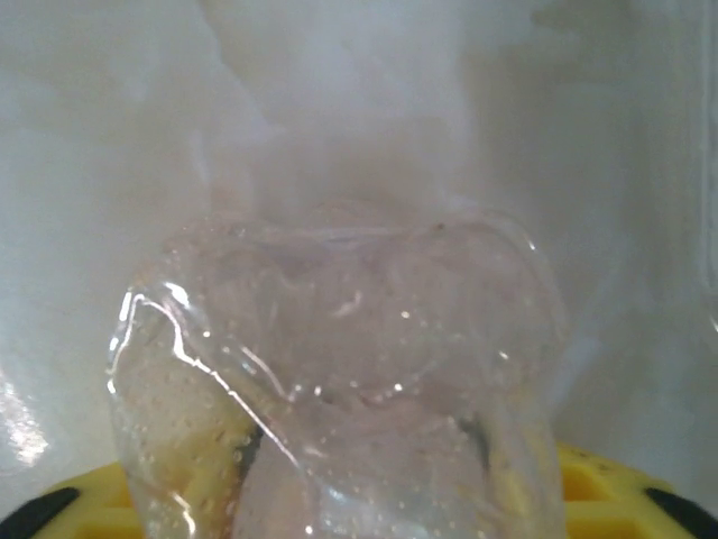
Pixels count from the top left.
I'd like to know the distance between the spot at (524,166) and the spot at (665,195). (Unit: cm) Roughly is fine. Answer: 4 cm
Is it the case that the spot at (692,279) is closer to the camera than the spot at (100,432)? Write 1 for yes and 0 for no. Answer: 0
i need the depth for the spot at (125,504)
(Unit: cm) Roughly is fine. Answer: 6 cm
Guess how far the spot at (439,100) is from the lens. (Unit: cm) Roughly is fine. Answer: 9 cm
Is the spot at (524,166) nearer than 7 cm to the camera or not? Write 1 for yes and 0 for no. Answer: 0
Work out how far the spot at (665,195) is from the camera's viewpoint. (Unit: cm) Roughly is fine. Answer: 10 cm
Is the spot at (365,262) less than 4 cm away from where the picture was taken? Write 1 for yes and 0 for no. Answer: 0
